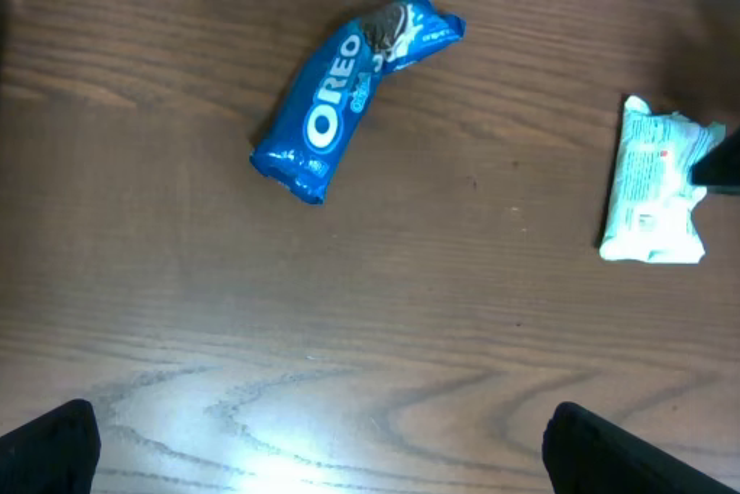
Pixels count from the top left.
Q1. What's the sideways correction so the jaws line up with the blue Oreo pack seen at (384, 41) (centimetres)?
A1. It's 4.4 cm right.

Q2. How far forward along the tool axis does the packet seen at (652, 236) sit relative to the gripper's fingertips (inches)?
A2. Around 11.3 in forward.

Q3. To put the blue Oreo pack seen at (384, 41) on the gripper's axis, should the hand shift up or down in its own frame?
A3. You'd move up.

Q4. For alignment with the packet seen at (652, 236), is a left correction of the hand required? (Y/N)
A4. N

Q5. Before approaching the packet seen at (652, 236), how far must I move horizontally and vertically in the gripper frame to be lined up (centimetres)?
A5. It's 27.8 cm right and 8.0 cm down.

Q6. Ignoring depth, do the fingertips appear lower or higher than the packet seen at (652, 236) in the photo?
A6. The fingertips are lower in the photo.

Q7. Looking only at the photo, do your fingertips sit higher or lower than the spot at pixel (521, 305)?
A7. In the photo, the fingertips appear lower than the spot at pixel (521, 305).

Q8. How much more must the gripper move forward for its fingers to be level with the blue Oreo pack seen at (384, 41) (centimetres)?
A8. 28.0 cm forward.

